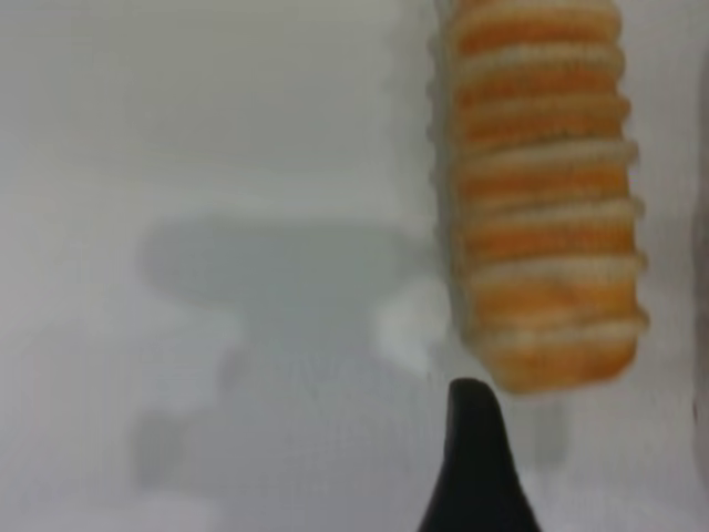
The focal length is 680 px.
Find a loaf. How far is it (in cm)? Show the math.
Position in the image: (544, 188)
Edge pixels: (439, 199), (628, 189)
Span in the image = √((628 − 439)² + (199 − 189)²) = 189 px
Real span ≈ 6.5 cm
Depth = focal length × real span ÷ span in the image = 680 × 6.5 ÷ 189 = 23.4 cm
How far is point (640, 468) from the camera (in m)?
0.257
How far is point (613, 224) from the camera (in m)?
0.219
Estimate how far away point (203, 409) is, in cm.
23.8
